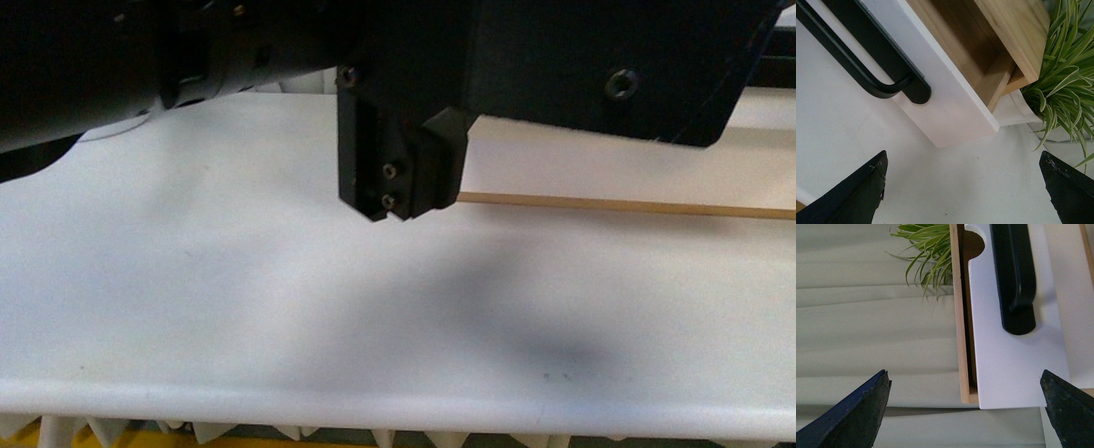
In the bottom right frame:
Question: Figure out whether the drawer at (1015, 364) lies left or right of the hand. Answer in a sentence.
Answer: The lateral correction needed for the drawer at (1015, 364) is to the right.

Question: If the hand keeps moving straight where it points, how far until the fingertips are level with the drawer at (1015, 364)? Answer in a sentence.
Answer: The along-axis distance from the fingertips to the drawer at (1015, 364) works out to 4.8 centimetres.

